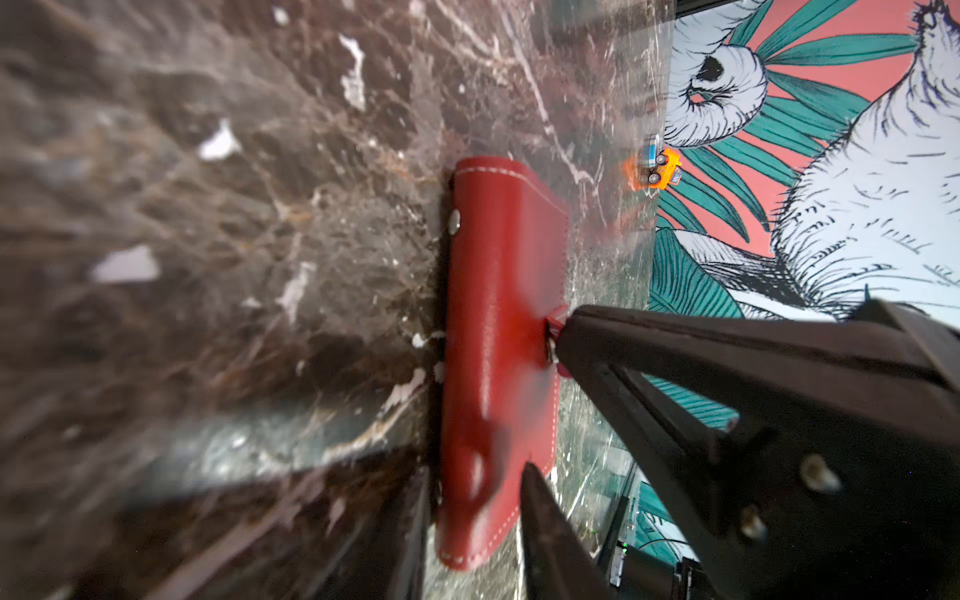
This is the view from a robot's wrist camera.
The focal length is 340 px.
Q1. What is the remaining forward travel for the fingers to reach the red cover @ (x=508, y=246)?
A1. 0.027 metres

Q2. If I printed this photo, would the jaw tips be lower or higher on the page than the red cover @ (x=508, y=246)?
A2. Lower

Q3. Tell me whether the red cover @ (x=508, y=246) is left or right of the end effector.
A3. Right

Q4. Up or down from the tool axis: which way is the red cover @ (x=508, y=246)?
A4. Up

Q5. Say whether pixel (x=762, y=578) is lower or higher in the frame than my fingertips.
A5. Lower

